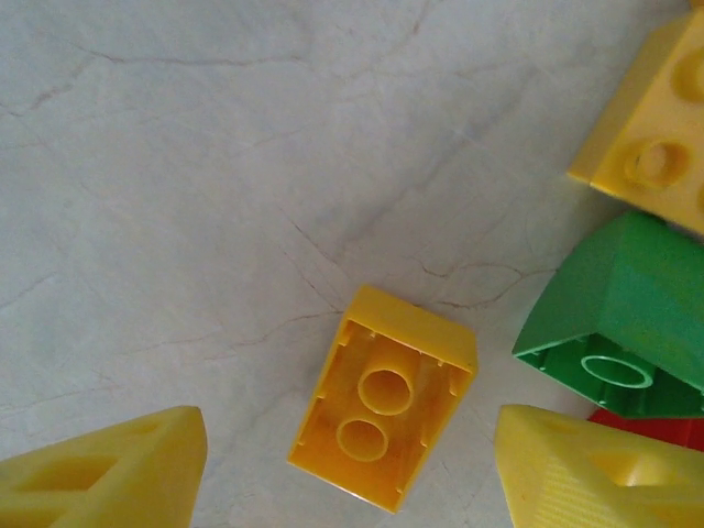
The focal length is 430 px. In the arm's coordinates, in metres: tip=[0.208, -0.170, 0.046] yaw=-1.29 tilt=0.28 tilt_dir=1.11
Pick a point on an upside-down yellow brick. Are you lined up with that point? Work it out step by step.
Upside-down yellow brick: at (383, 413)
Where the gripper would land: (359, 399)
Gap right in the image ≈ 0.005 m
Gap up in the image ≈ -0.003 m
Image right, in the arm's axes = (cos(yaw), sin(yaw)) = (cos(-1.29), sin(-1.29)) = (0.277, -0.961)
Image up, in the arm's axes = (-sin(yaw), cos(yaw)) = (0.961, 0.277)
Move = gap right · image right + gap up · image up = 0.005 · (0.277, -0.961) + (-0.003) · (0.961, 0.277) = (-0.001, -0.006) m
Goal = tip + move = (0.208, -0.170) + (-0.001, -0.006) = (0.207, -0.176) m
Length of the move = √((-0.001)² + (-0.006)²) = 0.006 m
Lined up (within 0.02 m)? 0.006 < 0.02, so yes
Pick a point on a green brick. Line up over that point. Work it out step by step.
Green brick: at (627, 319)
Where the gripper would land: (359, 399)
Gap right in the image ≈ 0.051 m
Gap up in the image ≈ 0.028 m
Image right, in the arm's axes = (cos(yaw), sin(yaw)) = (cos(-1.29), sin(-1.29)) = (0.277, -0.961)
Image up, in the arm's axes = (-sin(yaw), cos(yaw)) = (0.961, 0.277)
Move = gap right · image right + gap up · image up = 0.051 · (0.277, -0.961) + 0.028 · (0.961, 0.277) = (0.041, -0.041) m
Goal = tip + move = (0.208, -0.170) + (0.041, -0.041) = (0.249, -0.211) m
Length of the move = √(0.041² + (-0.041)²) = 0.058 m
Lined up before the move (within 0.02 m)? 0.058 ≥ 0.02, so no
